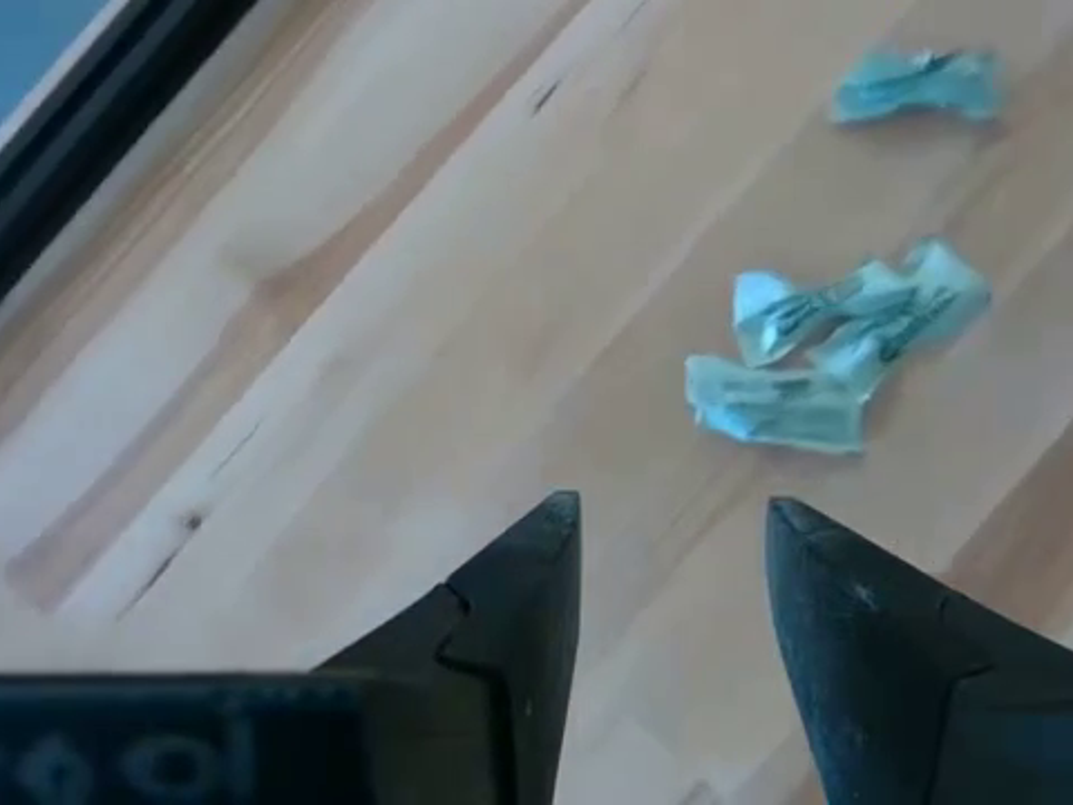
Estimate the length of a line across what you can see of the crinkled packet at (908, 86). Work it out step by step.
Actual size ≈ 5.4 cm
Edges: (838, 88), (997, 84)
Size in the image = √((997 − 838)² + (88 − 84)²) = 159 px
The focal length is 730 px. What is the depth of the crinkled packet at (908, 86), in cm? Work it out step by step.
Depth = focal length × actual size / size in the image = 730 × 5.4 / 159 = 24.8 cm
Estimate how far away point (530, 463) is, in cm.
25.5
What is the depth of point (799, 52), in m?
0.25
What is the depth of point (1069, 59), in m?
0.25
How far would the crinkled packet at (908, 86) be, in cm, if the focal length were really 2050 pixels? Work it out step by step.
Depth = focal length × actual size / size in the image = 2050 × 5.4 / 159 = 69.6 cm
